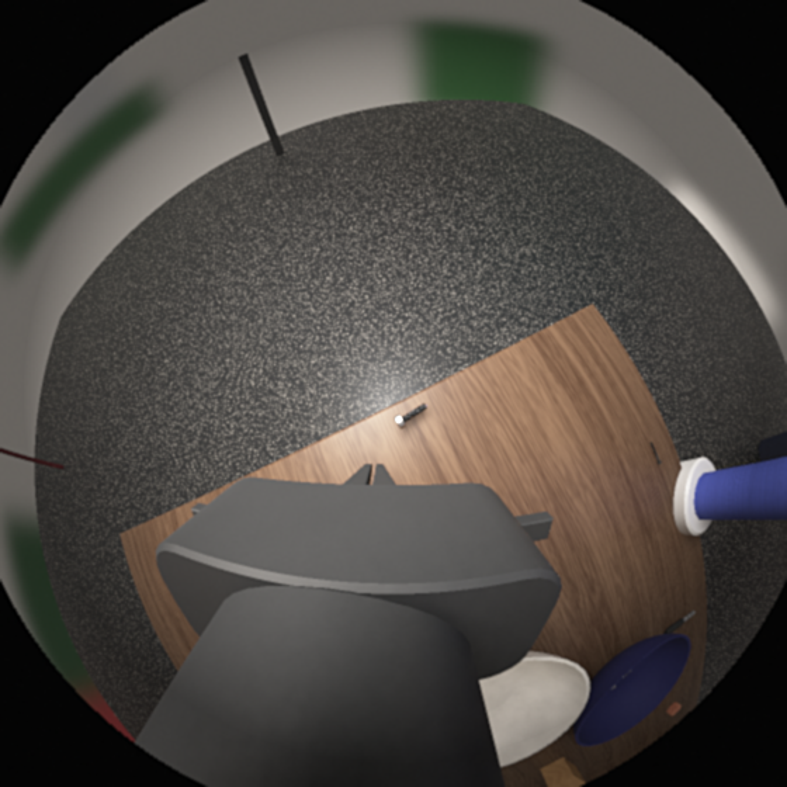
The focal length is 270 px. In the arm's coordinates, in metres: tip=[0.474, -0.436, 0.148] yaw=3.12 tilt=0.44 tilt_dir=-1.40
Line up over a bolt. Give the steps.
Bolt: pixel (409, 415)
Where the gripper would land: (389, 471)
Error right in the image ≈ 0.017 m
Error up in the image ≈ 0.044 m
Image right, in the arm's axes = (cos(yaw), sin(yaw)) = (cos(3.12), sin(3.12)) = (-1.000, 0.022)
Image up, in the arm's axes = (-sin(yaw), cos(yaw)) = (-0.022, -1.000)
Move = error right × image right + error up × image up = 0.017 × (-1.000, 0.022) + 0.044 × (-0.022, -1.000) = (-0.018, -0.044) m
Target = tip + move = (0.474, -0.436) + (-0.018, -0.044) = (0.456, -0.480) m
Length of the move = √((-0.018)² + (-0.044)²) = 0.048 m
Lined up to begin with (within 0.02 m)? 0.048 ≥ 0.02, so no
